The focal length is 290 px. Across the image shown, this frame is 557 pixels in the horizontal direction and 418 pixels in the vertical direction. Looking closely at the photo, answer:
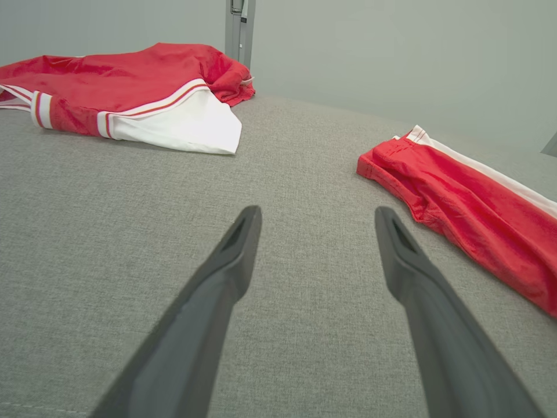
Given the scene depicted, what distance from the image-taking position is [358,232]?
0.825ft

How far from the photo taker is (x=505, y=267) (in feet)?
0.737

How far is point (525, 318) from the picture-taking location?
219 millimetres

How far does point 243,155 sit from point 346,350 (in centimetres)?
20.7

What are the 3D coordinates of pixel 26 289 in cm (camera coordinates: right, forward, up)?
(-16.5, 19.7, -5.3)

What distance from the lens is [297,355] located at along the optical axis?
0.192 meters

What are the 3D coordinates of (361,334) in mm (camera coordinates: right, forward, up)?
(59, 201, -90)

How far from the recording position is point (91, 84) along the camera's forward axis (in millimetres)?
366

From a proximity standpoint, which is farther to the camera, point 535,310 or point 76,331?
point 535,310

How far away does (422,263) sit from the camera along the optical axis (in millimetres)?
73

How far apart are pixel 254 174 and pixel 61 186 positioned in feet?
0.532

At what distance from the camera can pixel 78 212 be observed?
0.236m

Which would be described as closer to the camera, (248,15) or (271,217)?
(271,217)

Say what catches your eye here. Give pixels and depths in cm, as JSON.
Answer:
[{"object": "shorts", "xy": [506, 232], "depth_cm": 24.0}]

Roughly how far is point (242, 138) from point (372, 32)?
1.739ft

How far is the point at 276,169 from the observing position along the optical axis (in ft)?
0.971

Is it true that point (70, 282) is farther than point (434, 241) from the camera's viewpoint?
No

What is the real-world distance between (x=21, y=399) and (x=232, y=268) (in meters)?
0.183
